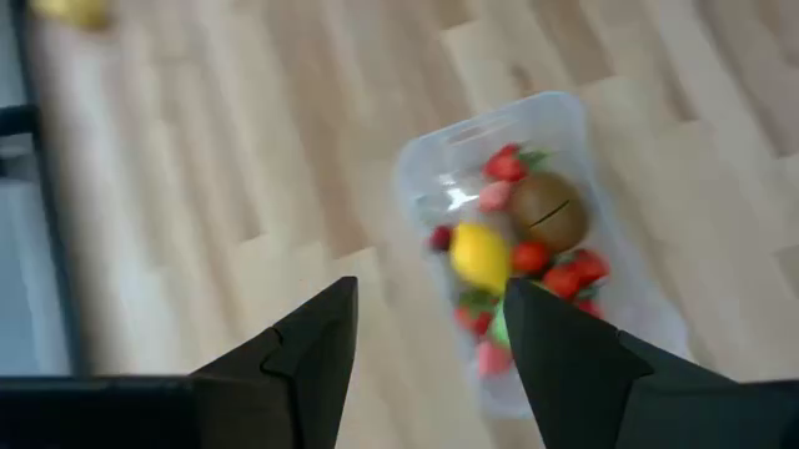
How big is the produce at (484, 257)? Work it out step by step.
Physical span: about 4.8 cm
Edge pixels: (451, 246), (510, 267)
Span in the image = sqrt((510 - 451)^2 + (267 - 246)^2) = 63 px
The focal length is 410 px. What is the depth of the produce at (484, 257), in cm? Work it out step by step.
Depth = focal length * physical span / span in the image = 410 * 4.8 / 63 = 31.2 cm
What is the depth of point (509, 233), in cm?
33.2
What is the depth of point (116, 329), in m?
0.370
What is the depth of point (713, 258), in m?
0.328
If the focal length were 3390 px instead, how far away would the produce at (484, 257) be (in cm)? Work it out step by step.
Depth = focal length * physical span / span in the image = 3390 * 4.8 / 63 = 258.3 cm
